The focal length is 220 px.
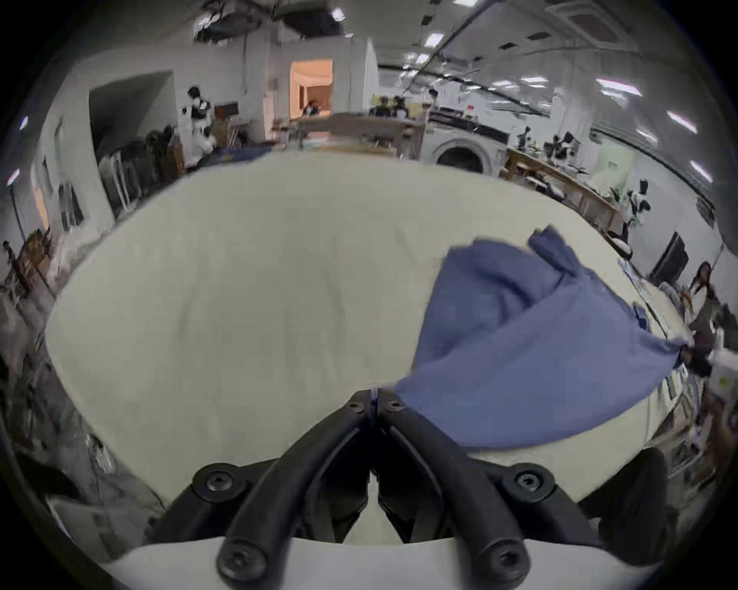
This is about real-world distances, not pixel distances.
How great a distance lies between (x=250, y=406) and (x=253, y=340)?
6.4 cm

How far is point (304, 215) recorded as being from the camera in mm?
356

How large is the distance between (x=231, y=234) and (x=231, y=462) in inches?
12.70

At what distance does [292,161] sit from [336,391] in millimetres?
797

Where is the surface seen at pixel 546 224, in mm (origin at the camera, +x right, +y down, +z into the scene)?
(571, -229, 530)

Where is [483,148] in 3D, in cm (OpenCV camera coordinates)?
(75.4, -97.4, 110.3)

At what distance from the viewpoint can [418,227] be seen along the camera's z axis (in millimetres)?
363

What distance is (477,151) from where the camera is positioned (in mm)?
1133

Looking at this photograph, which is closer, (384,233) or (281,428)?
(281,428)

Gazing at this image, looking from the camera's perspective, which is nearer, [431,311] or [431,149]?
[431,311]

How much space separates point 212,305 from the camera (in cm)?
20.6

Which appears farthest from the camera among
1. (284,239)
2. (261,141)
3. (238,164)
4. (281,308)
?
(261,141)

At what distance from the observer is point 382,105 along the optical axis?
193.3cm

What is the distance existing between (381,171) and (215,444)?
747mm

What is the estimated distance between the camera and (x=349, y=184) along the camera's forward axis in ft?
1.627

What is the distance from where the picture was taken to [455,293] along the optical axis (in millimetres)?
244

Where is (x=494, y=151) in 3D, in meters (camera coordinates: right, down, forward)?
(0.841, -0.968, 1.101)

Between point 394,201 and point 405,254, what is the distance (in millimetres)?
197

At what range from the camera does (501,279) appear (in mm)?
259

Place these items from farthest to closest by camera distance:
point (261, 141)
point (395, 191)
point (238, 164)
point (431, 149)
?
point (261, 141) > point (431, 149) > point (238, 164) > point (395, 191)

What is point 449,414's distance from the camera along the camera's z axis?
12.9 centimetres

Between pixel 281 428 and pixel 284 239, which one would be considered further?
pixel 284 239

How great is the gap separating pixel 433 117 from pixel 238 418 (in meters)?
1.559
